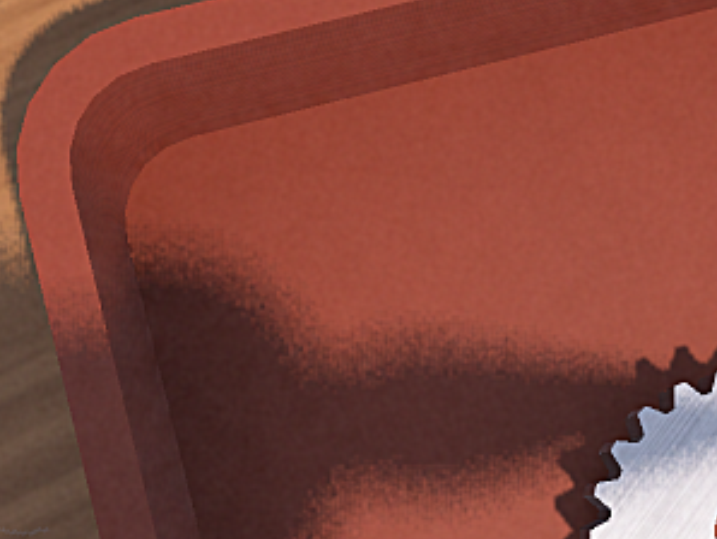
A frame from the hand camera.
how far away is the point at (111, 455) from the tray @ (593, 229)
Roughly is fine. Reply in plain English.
The straight-line distance between the tray @ (593, 229) and the point at (111, 455) is 10 cm.
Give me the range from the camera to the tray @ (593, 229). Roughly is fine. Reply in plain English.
From the viewpoint of this photo, the tray @ (593, 229) is 23 cm away.
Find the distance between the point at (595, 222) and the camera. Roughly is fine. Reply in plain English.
Relative to the camera, the point at (595, 222) sits at a depth of 23 cm.
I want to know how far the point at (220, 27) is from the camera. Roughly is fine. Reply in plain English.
Looking through the camera, the point at (220, 27) is about 20 cm away.
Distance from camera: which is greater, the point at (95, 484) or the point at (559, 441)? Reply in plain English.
Out of the point at (95, 484) and the point at (559, 441), the one further from the camera is the point at (559, 441).
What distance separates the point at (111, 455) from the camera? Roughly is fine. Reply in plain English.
The distance from the camera to the point at (111, 455) is 19 cm.
